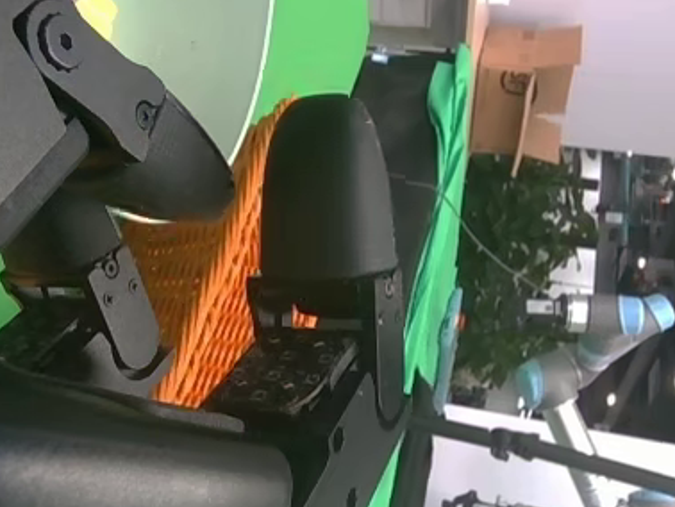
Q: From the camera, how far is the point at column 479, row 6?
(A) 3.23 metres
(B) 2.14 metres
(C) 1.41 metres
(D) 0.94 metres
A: (B)
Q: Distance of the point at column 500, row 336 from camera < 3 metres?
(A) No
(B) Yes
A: (A)
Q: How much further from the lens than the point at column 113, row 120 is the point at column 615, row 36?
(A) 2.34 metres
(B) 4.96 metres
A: (A)
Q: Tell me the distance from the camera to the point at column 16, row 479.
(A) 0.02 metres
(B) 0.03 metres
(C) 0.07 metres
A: (C)
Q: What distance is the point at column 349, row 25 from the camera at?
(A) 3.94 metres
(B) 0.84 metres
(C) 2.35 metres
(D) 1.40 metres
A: (B)
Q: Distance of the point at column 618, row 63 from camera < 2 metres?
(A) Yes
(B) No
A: (B)
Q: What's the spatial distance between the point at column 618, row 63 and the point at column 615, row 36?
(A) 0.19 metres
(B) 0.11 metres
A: (B)
